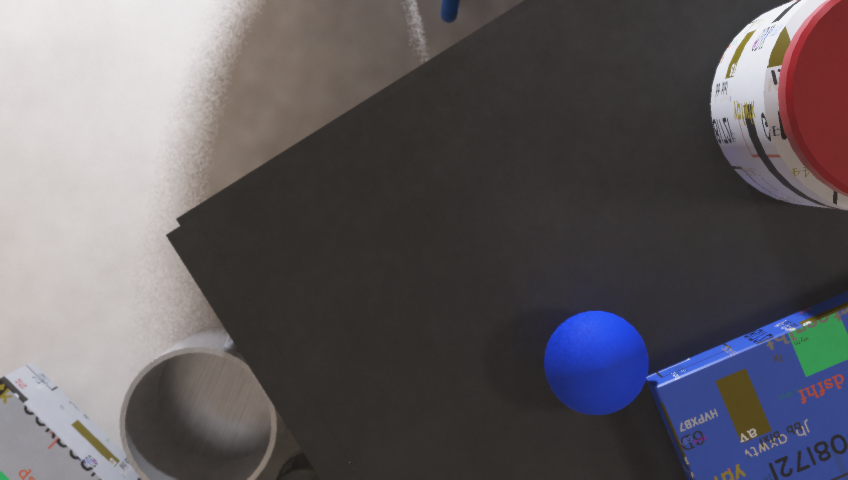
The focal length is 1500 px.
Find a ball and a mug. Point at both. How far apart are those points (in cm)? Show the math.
Ball: pixel (596, 363), depth ≈ 59.6 cm
Mug: pixel (199, 414), depth ≈ 92.5 cm
Difference across the image ≈ 21.5 cm
Depth difference = 92.5 - 59.6 = 32.9 cm
Distance = √(difference across the image² + depth difference²) = √(21.5² + 32.9²) = 39.3 cm
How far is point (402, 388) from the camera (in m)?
0.640
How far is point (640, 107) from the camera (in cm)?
63.3
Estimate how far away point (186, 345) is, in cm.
83.5
